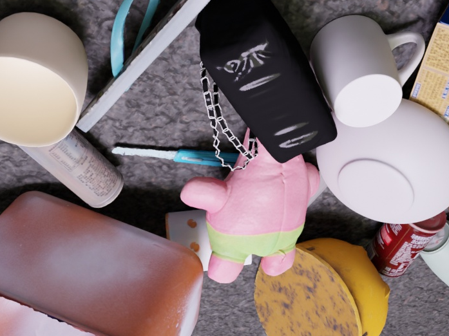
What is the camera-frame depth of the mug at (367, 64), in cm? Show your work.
Edge pixels: (309, 53), (424, 53)
Real size across the view ≈ 11.5 cm
Apparent size = 424 − 309 = 115 px
Focal length ≈ 590 px
Depth = focal length × real size / apparent size = 590 × 11.5 / 115 = 59.0 cm
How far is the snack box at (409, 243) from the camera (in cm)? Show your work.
Edge pixels: (443, 211), (387, 276)
Real size across the view ≈ 12.4 cm
Apparent size = √((443 − 387)² + (276 − 211)²) = 86 px
Depth = focal length × real size / apparent size = 590 × 12.4 / 86 = 85.1 cm
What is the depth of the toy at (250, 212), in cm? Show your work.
Edge pixels: (263, 146), (263, 271)
Real size across the view ≈ 14.6 cm
Apparent size = 271 − 146 = 125 px
Depth = focal length × real size / apparent size = 590 × 14.6 / 125 = 68.9 cm
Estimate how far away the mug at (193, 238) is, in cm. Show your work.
Edge pixels: (204, 210), (204, 270)
Real size across the view ≈ 8.0 cm
Apparent size = 270 − 210 = 60 px
Depth = focal length × real size / apparent size = 590 × 8.0 / 60 = 78.7 cm
